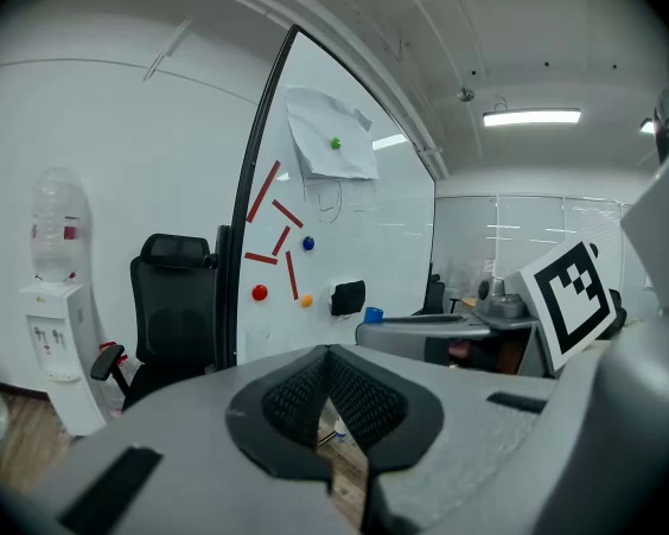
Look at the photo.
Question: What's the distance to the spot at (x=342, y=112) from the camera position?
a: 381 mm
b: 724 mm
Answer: a

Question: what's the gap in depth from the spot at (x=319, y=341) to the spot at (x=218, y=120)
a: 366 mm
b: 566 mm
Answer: a

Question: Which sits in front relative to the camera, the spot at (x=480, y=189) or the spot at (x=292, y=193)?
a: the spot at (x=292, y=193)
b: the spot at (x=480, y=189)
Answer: a

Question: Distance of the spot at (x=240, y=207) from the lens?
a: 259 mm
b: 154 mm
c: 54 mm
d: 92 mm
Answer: a

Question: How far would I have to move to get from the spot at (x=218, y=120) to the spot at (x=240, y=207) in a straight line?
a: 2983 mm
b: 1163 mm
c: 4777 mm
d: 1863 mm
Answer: b

